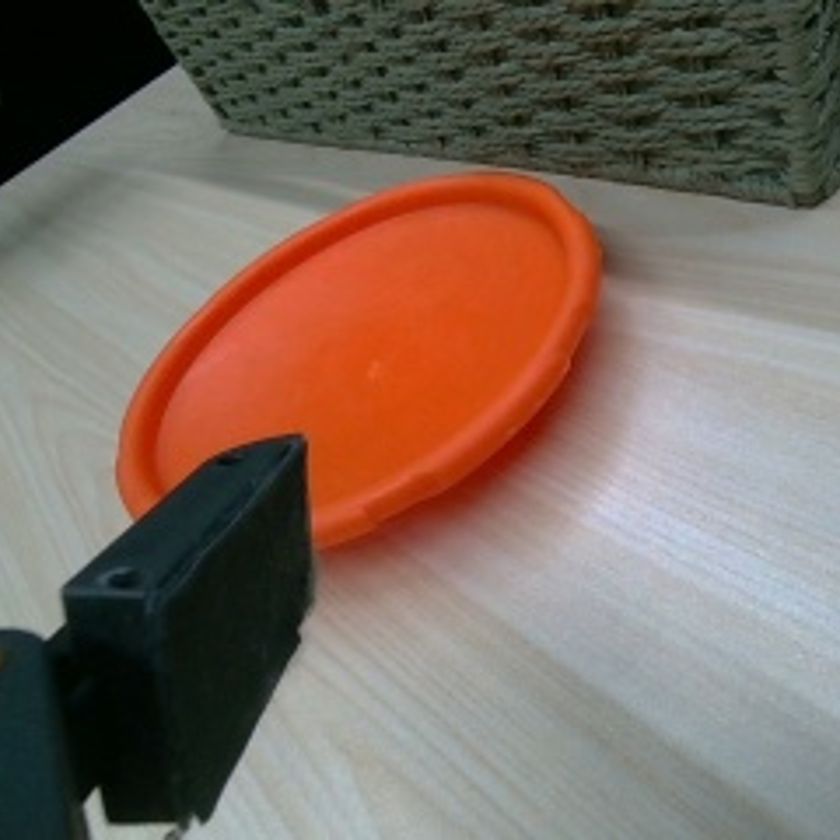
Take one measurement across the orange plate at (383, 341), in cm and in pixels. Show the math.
Physical span ≈ 14.6 cm
Opposite edges: (123, 499), (594, 237)
Span in pixels = √((594 - 123)² + (499 - 237)²) = 539 px
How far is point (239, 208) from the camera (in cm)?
36.8
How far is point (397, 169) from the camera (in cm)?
33.0
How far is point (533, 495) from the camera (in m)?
0.180
